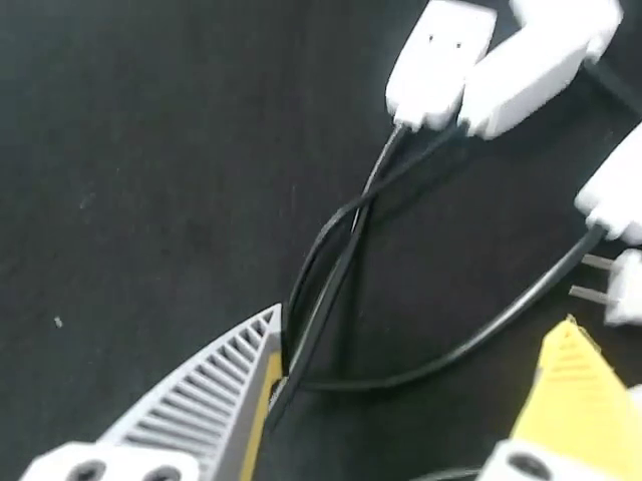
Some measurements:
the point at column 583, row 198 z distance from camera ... 16.9 centimeters
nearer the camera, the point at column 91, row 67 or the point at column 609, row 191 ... The point at column 609, row 191
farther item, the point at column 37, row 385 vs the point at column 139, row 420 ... The point at column 37, row 385
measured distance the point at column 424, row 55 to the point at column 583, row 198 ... 8.3 centimeters
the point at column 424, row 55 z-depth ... 18.7 centimeters
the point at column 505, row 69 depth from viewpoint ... 17.2 centimeters
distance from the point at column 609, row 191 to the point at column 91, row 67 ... 23.8 centimeters
